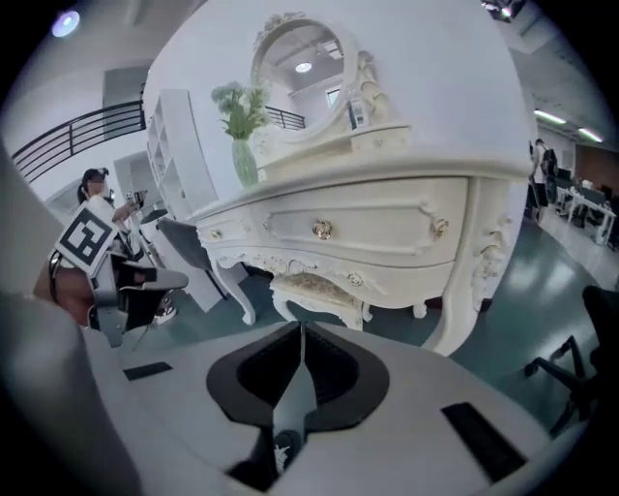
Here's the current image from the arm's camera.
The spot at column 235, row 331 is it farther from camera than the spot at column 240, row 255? Yes
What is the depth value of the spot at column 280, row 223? It's roughly 0.29 meters from the lens.
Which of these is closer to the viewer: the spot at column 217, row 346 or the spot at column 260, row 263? The spot at column 217, row 346 is in front.
